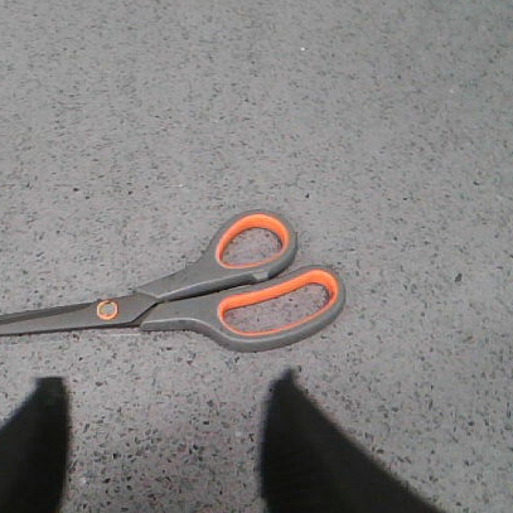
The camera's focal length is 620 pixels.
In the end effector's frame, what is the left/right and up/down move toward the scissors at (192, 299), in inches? It's 0.6 inches right and 2.5 inches down in the gripper's frame.
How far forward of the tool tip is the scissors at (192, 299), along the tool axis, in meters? About 0.185 meters, forward only.
